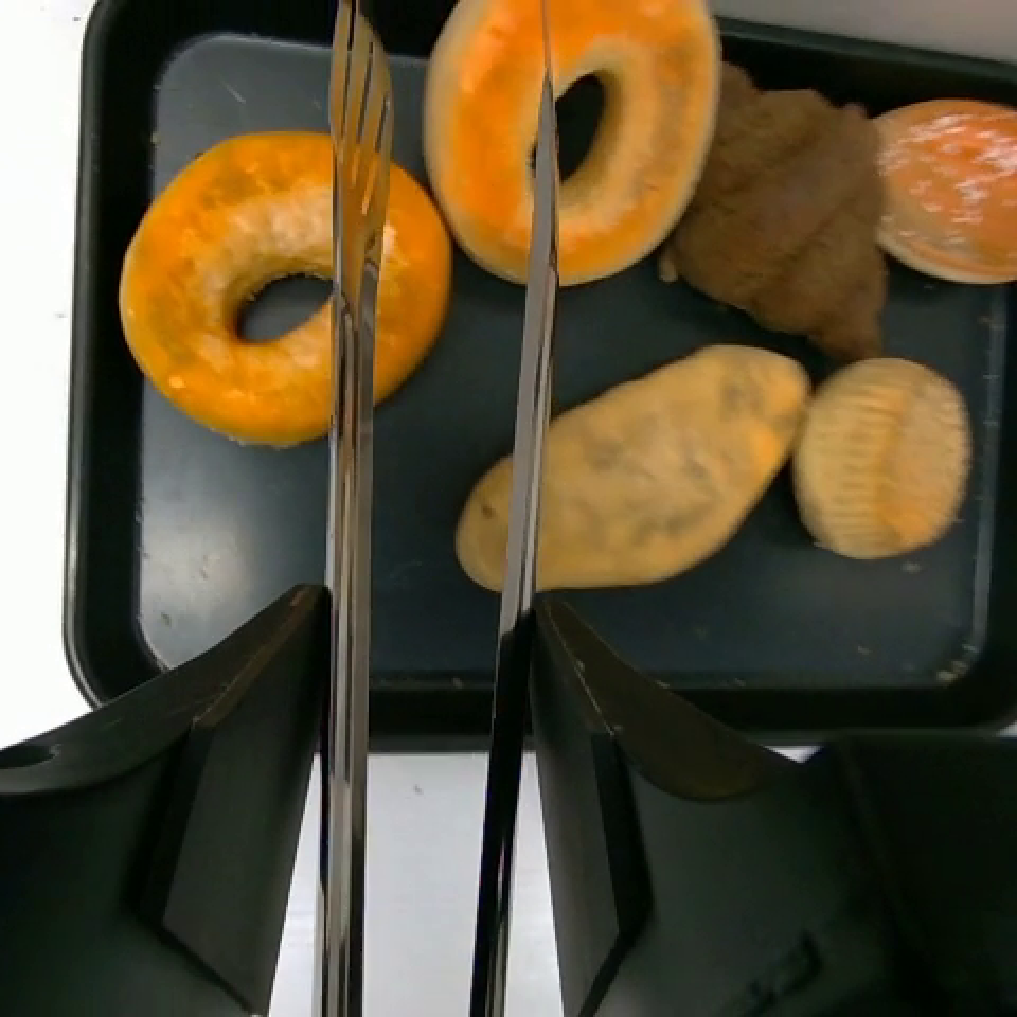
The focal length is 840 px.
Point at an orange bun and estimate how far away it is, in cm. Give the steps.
Location: (984, 187)
Opposite edges: (980, 102), (980, 284)
Apparent span = 284 - 102 = 182 px
Physical span ≈ 5.8 cm
Depth = focal length * physical span / apparent span = 840 * 5.8 / 182 = 26.8 cm
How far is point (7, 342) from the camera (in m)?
0.255
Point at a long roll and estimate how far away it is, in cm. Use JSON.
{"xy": [649, 467], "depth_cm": 25.0}
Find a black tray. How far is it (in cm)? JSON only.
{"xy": [98, 424], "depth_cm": 24.3}
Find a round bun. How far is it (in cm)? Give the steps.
Location: (884, 456)
Opposite edges: (882, 359), (882, 558)
Apparent span = 558 - 359 = 199 px
Physical span ≈ 6.5 cm
Depth = focal length * physical span / apparent span = 840 * 6.5 / 199 = 27.4 cm
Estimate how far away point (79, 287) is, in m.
0.235
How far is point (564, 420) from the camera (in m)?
0.249
